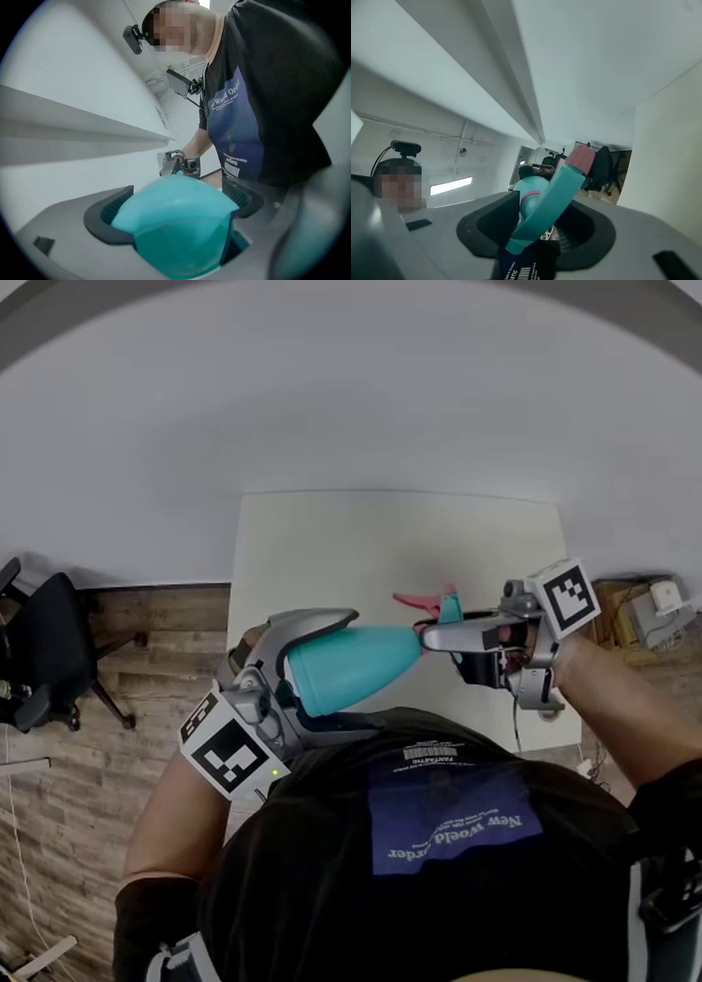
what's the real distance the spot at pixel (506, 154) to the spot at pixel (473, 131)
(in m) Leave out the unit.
1.41

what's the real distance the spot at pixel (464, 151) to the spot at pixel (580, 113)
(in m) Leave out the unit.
2.29

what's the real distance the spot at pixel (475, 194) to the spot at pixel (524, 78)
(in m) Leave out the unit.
4.38

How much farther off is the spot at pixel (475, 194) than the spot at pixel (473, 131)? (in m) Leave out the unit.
1.09

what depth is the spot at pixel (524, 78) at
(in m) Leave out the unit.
0.53

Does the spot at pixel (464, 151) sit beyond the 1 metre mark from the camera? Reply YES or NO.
YES

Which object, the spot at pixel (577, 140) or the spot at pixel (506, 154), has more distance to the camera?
spot at pixel (506, 154)

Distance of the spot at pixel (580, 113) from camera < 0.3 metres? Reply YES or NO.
NO

